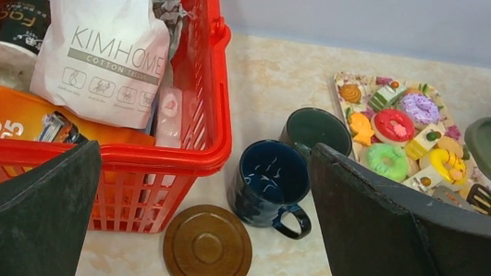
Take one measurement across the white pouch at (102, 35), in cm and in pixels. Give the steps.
Physical size ≈ 12.1 cm
Edges: (50, 24), (168, 50)
Apparent size = √((168 − 50)² + (50 − 24)²) = 121 px
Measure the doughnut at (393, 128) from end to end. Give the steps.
Physical size ≈ 6.3 cm
Edges: (380, 111), (404, 143)
Apparent size = √((404 − 380)² + (143 − 111)²) = 40 px
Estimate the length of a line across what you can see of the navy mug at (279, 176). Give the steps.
Physical size ≈ 10.5 cm
Edges: (264, 226), (289, 147)
Apparent size = √((289 − 264)² + (226 − 147)²) = 83 px
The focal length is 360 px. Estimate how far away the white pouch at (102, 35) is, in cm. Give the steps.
Depth = focal length × physical size / apparent size = 360 × 12.1 / 121 = 36.0 cm
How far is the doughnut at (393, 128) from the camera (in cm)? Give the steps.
Depth = focal length × physical size / apparent size = 360 × 6.3 / 40 = 56.7 cm
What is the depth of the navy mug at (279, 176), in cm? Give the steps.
Depth = focal length × physical size / apparent size = 360 × 10.5 / 83 = 45.5 cm
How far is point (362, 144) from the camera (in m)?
0.581
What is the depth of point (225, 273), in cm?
42.6
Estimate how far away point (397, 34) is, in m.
0.742
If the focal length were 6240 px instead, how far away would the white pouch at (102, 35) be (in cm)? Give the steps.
Depth = focal length × physical size / apparent size = 6240 × 12.1 / 121 = 624.0 cm
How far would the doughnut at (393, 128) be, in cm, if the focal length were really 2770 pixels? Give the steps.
Depth = focal length × physical size / apparent size = 2770 × 6.3 / 40 = 436.3 cm
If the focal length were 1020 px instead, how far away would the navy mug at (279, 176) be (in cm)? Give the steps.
Depth = focal length × physical size / apparent size = 1020 × 10.5 / 83 = 129.0 cm
